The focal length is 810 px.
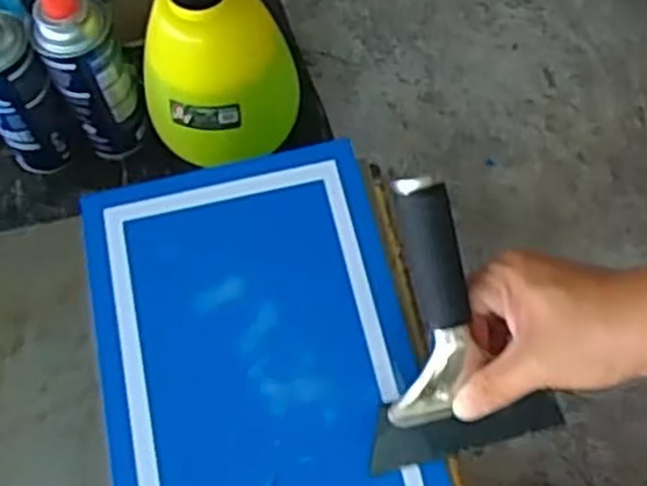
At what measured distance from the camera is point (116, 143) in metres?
0.784

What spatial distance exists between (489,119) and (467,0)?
0.278 m

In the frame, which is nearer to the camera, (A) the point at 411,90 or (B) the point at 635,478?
(B) the point at 635,478

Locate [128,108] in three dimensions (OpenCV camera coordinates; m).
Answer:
(-0.180, -0.124, 0.749)

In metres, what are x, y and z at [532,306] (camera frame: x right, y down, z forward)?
(0.112, 0.034, 0.432)

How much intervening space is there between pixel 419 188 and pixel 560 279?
0.088 meters

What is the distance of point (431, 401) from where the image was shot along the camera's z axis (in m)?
0.473

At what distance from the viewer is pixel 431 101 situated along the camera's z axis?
59.35 inches

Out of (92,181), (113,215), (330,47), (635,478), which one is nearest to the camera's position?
(113,215)

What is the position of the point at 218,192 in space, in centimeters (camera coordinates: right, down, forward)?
(-7.5, -3.6, 57.9)

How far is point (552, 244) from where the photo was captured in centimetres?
137.9

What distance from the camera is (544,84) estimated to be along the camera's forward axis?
1513 mm

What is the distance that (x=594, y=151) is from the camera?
1.455 m

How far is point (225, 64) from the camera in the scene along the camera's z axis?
657 millimetres

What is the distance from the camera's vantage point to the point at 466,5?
1.596 meters

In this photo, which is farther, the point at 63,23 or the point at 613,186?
the point at 613,186

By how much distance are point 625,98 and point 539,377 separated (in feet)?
3.926

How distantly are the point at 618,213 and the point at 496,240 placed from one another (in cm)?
22.1

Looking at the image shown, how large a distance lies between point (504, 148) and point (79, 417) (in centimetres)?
109.8

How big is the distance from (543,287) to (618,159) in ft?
3.638

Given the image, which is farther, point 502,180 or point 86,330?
point 502,180

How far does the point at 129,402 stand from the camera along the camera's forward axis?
20.96 inches

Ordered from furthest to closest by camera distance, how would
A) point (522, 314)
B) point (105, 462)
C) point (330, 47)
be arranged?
point (330, 47)
point (105, 462)
point (522, 314)
